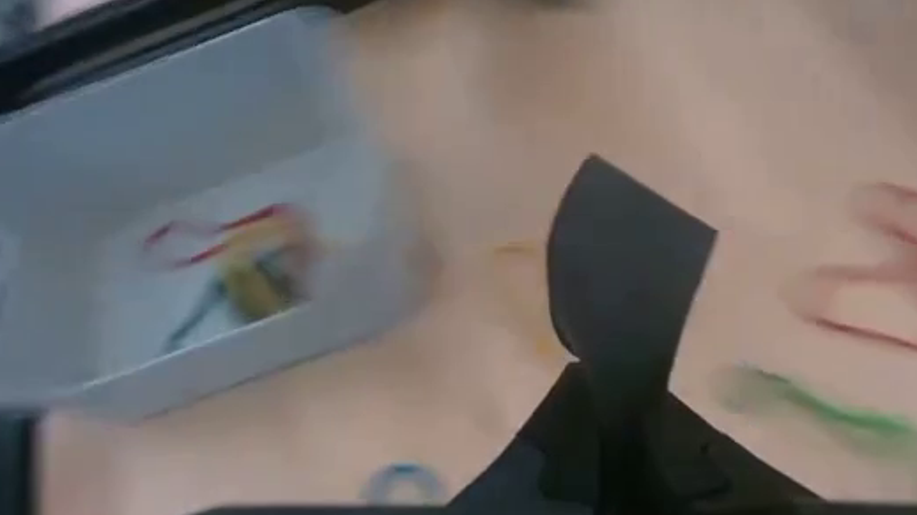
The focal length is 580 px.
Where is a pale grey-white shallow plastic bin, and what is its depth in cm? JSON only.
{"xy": [215, 133], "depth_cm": 30.4}
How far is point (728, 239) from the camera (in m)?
0.276
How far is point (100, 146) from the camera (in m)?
0.287
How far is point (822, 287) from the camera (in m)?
0.260
